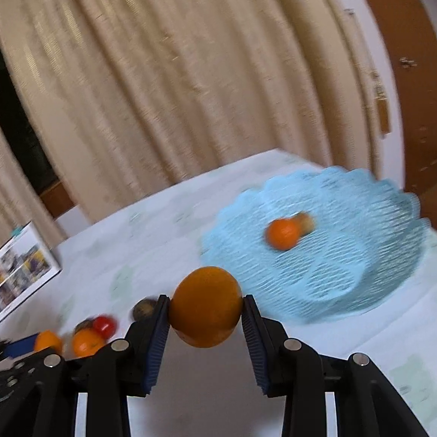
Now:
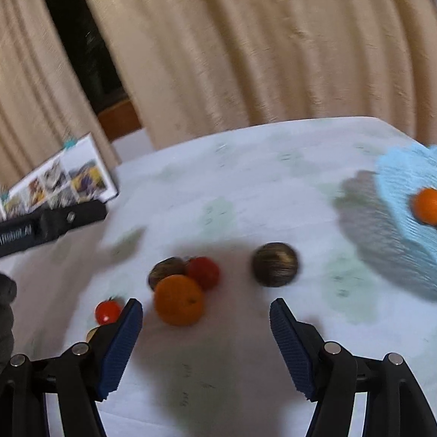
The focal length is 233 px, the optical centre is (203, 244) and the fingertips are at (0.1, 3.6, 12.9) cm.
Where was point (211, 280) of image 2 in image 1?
[108, 329]
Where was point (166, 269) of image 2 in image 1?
[81, 326]
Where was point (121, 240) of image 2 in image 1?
[62, 309]
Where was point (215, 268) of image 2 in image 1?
[112, 321]
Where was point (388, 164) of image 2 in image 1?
[239, 211]
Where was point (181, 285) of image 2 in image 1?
[86, 335]
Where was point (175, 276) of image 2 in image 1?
[84, 329]
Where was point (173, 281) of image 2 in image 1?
[82, 333]
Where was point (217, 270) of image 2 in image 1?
[113, 322]
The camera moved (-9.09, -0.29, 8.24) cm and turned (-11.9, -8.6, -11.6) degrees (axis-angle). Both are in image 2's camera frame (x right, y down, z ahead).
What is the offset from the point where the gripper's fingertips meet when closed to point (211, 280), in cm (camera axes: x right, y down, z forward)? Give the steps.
Same point in image 1: (108, 329)
Lens distortion: too large to triangulate
Depth ~ 19.0 cm
Right of the camera = (x - centre x) * depth / focal length = (211 - 203) * 19.0 / 233 = 0.7 cm
Down from the camera = (y - centre y) * depth / focal length = (280 - 244) * 19.0 / 233 = 2.9 cm
Offset = (right, down, depth) - fingertips = (0.7, 2.9, 19.0) - (0.1, 3.6, 12.9) = (0.6, -0.7, 6.1) cm
Would closing now pinch that exact spot? no
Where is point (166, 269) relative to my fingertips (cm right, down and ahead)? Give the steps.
Same point in image 1: (81, 326)
Lens distortion: too large to triangulate
Depth ~ 20.4 cm
Right of the camera = (x - centre x) * depth / focal length = (166 - 203) * 20.4 / 233 = -3.2 cm
Down from the camera = (y - centre y) * depth / focal length = (269 - 244) * 20.4 / 233 = 2.2 cm
Offset = (right, down, depth) - fingertips = (-3.2, 2.2, 20.4) - (0.1, 3.6, 12.9) = (-3.3, -1.4, 7.5) cm
Would closing now pinch that exact spot? no
